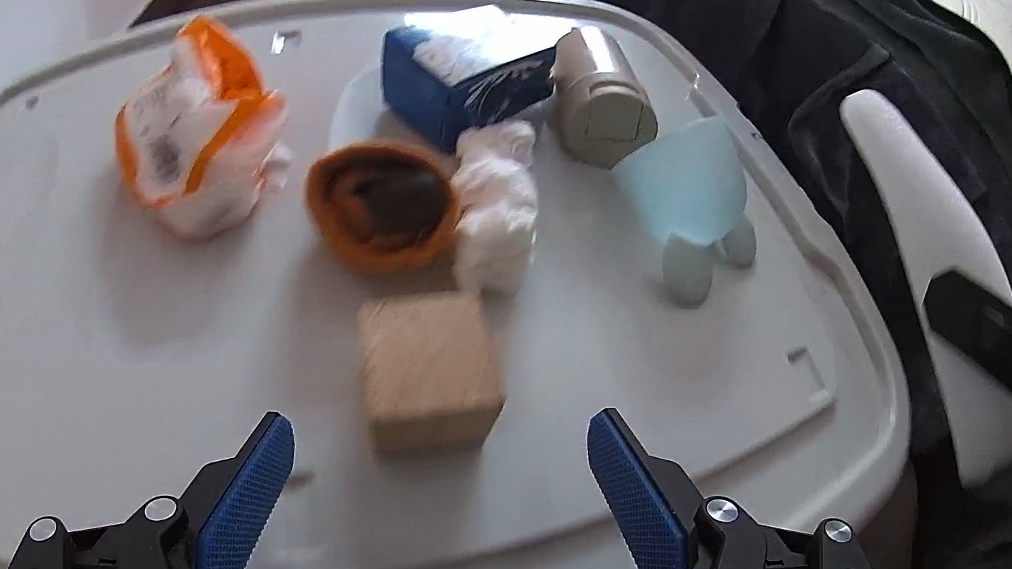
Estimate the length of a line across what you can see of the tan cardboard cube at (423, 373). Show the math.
Physical size ≈ 3.6 cm
Endpoints: (362, 381), (499, 365)
Size in the image = √((499 - 362)² + (381 - 365)²) = 138 px
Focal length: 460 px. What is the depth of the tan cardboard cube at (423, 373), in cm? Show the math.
Distance from the camera = focal length · physical size / size in the image = 460 · 3.6 / 138 = 12.0 cm
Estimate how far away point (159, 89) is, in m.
0.17
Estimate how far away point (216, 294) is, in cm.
16.2
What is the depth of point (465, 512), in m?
0.13
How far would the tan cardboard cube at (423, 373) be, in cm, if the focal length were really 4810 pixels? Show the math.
Distance from the camera = focal length · physical size / size in the image = 4810 · 3.6 / 138 = 125.5 cm
